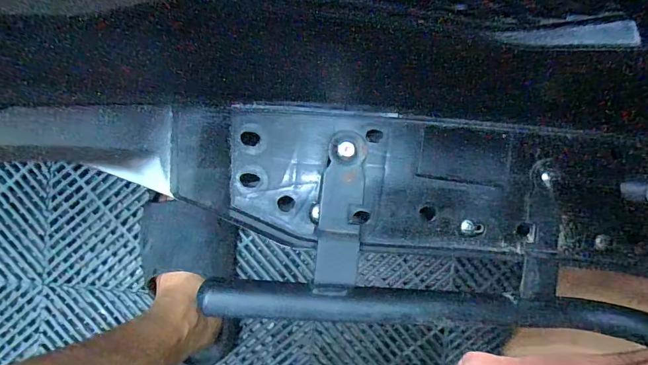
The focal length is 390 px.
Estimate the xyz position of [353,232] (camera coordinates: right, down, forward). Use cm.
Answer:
(2.0, 3.5, 27.2)

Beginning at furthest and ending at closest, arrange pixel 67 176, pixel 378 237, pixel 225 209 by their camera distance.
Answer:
1. pixel 67 176
2. pixel 378 237
3. pixel 225 209

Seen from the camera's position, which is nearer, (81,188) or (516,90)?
(516,90)

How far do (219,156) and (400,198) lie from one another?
0.129 m

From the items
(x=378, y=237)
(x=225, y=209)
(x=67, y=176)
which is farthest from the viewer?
(x=67, y=176)

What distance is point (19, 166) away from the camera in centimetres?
54.9

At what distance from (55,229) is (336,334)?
0.443 meters

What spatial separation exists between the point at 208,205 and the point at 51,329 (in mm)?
515

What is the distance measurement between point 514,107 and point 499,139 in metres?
0.026

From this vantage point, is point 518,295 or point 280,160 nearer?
point 280,160

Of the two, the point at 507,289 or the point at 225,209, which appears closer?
the point at 225,209

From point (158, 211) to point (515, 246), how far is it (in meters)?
0.415

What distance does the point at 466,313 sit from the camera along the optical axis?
0.304m

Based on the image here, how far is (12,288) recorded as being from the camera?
568mm

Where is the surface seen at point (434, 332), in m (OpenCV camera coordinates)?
(0.167, 0.226, 0.595)

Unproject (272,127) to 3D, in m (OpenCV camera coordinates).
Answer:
(-0.034, -0.036, 0.262)

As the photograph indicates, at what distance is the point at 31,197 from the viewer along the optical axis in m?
0.564

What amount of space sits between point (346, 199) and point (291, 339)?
1.326 feet

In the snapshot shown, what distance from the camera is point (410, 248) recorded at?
11.36 inches

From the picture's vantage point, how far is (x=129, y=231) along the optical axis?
1.903ft

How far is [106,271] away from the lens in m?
0.581

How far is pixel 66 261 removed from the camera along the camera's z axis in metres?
0.576

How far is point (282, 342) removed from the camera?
0.598 metres
